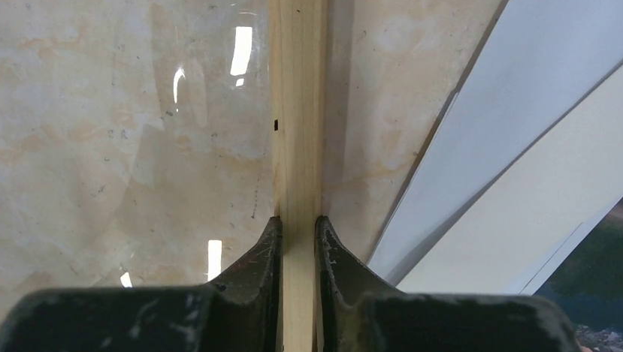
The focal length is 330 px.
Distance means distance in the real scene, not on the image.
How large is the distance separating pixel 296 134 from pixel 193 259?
0.103m

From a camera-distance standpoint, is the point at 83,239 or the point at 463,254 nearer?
the point at 463,254

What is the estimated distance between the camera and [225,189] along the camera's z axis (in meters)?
0.155

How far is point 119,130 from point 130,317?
0.477 feet

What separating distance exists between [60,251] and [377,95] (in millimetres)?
207

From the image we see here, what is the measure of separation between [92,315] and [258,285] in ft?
0.147

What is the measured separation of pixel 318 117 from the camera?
0.119 m

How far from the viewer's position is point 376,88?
123 millimetres

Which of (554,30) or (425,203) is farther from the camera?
(425,203)

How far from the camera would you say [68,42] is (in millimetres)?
138

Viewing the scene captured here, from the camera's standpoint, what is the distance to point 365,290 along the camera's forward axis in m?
0.072

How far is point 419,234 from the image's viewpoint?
142 millimetres

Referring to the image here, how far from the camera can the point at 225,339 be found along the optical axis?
0.047 m

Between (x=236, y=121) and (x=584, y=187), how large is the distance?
13.8 centimetres

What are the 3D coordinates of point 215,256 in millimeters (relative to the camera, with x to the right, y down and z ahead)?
(-52, 43, 174)

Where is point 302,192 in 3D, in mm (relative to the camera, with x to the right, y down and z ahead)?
(-4, 7, 128)

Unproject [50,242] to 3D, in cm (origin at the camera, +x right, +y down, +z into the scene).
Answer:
(-15.8, 4.1, 19.4)

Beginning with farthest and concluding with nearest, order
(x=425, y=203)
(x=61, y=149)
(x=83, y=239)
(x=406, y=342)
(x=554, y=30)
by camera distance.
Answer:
(x=83, y=239), (x=61, y=149), (x=425, y=203), (x=554, y=30), (x=406, y=342)

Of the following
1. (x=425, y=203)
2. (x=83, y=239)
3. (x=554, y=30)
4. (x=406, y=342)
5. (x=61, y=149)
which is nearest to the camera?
(x=406, y=342)

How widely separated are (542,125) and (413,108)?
0.045 metres

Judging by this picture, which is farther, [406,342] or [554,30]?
[554,30]

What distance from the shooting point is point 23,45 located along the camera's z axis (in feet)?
0.468

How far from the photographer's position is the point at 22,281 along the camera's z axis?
8.49 inches
